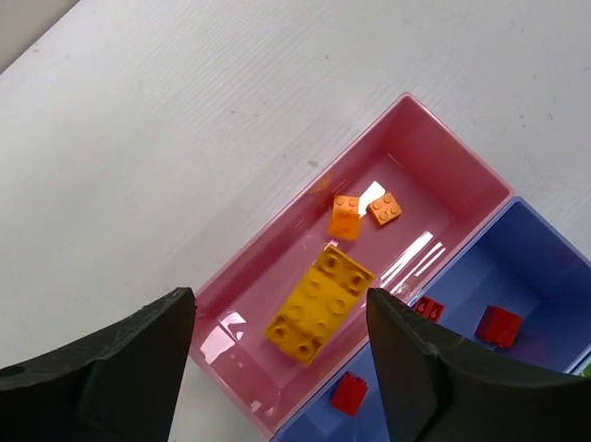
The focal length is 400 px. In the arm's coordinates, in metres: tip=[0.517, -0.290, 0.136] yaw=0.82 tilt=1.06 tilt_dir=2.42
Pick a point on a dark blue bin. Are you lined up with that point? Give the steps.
Dark blue bin: pixel (520, 267)
Spot straight below the gripper: (288, 303)
Error right in the image ≈ 0.139 m
Error up in the image ≈ 0.021 m
Image right, in the arm's axes = (cos(yaw), sin(yaw)) = (cos(0.82), sin(0.82)) = (0.682, 0.731)
Image up, in the arm's axes = (-sin(yaw), cos(yaw)) = (-0.731, 0.682)
Move = error right × image right + error up × image up = 0.139 × (0.682, 0.731) + 0.021 × (-0.731, 0.682) = (0.079, 0.116) m
New position = tip + move = (0.517, -0.290) + (0.079, 0.116) = (0.596, -0.174) m
Length of the move = √(0.079² + 0.116²) = 0.140 m
Lined up (within 0.02 m)? 0.140 ≥ 0.02, so no
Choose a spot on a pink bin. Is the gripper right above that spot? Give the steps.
Pink bin: pixel (408, 156)
Spot straight below the gripper: (288, 303)
Error right in the image ≈ 0.072 m
Error up in the image ≈ 0.089 m
Image right, in the arm's axes = (cos(yaw), sin(yaw)) = (cos(0.82), sin(0.82)) = (0.682, 0.731)
Image up, in the arm's axes = (-sin(yaw), cos(yaw)) = (-0.731, 0.682)
Move = error right × image right + error up × image up = 0.072 × (0.682, 0.731) + 0.089 × (-0.731, 0.682) = (-0.016, 0.113) m
New position = tip + move = (0.517, -0.290) + (-0.016, 0.113) = (0.501, -0.177) m
Length of the move = √((-0.016)² + 0.113²) = 0.114 m
Lined up (within 0.02 m)? 0.114 ≥ 0.02, so no
